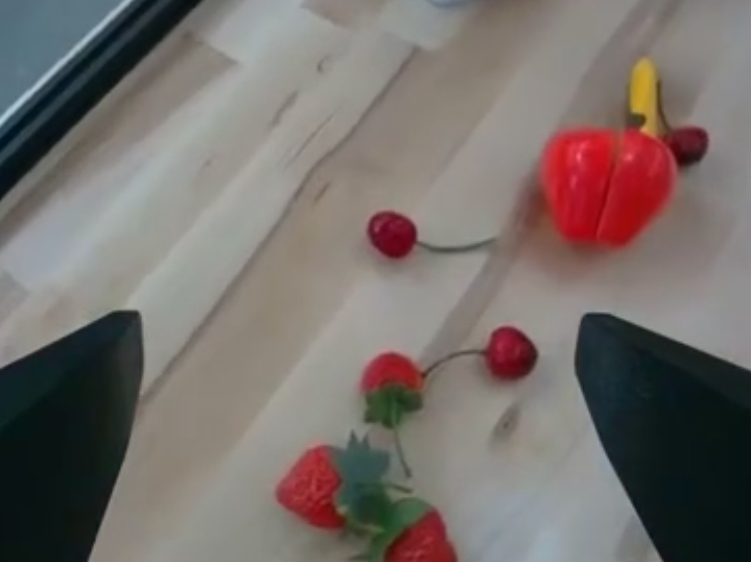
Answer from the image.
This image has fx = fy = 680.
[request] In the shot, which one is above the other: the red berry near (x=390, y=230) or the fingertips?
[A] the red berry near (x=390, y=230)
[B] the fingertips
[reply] [A]
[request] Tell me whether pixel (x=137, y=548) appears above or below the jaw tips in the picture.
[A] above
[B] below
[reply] [B]
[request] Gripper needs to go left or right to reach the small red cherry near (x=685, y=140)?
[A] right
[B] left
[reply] [A]
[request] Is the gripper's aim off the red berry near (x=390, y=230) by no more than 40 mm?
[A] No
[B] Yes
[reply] [A]
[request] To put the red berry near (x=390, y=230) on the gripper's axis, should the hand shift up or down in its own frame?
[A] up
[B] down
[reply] [B]
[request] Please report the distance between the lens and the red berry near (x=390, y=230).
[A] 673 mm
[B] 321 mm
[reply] [B]
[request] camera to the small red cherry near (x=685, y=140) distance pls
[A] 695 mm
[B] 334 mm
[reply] [B]
